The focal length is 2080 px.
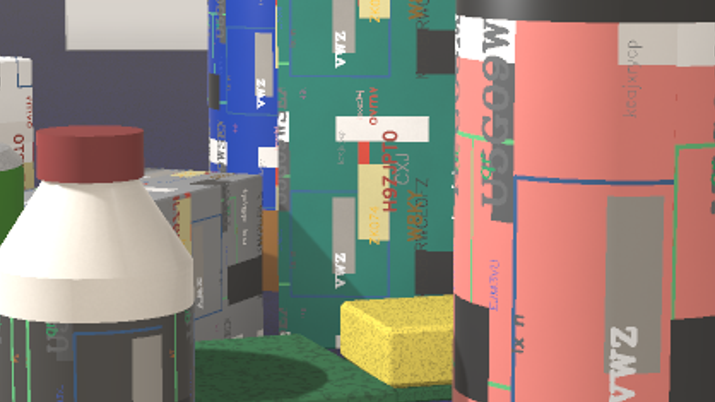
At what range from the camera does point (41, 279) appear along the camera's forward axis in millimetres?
564

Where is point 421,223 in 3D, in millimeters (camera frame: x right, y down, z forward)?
(27, 9, 871)

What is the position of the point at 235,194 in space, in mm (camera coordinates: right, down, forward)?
(-50, -3, 852)

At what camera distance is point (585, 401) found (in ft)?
1.812

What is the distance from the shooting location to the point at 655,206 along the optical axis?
0.544 metres

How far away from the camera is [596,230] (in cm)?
54.6

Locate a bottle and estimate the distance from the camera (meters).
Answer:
[93, 370], 0.566 meters

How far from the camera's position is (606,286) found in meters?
0.547

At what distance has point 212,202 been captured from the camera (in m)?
0.835

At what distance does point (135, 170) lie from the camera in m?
0.580

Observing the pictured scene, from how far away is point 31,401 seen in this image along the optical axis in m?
0.570
